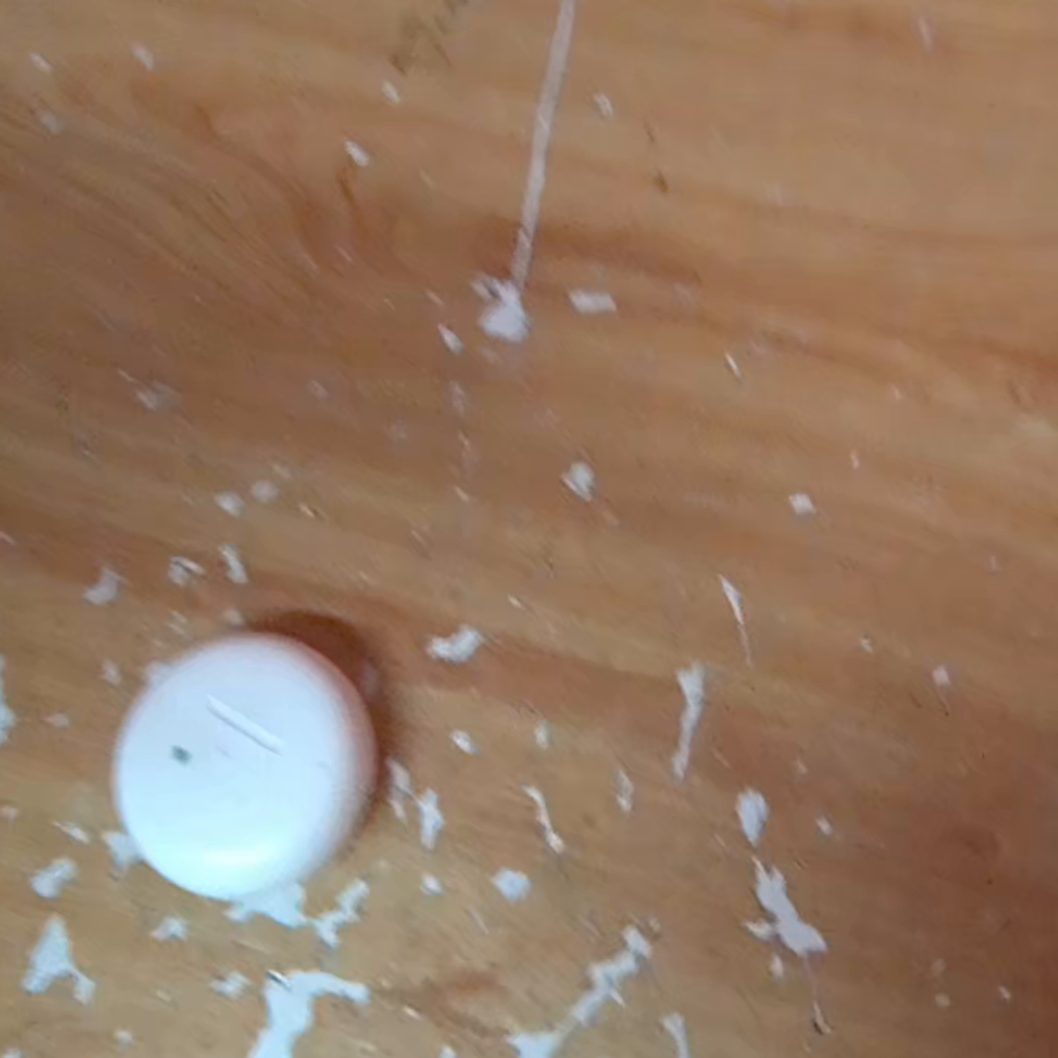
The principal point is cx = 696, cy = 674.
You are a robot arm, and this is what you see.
Relative to the camera, what is the 3D location of the round white puck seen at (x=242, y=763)? Give three values in meters along the axes x right, y up, z forward.
(-0.083, -0.018, 0.204)
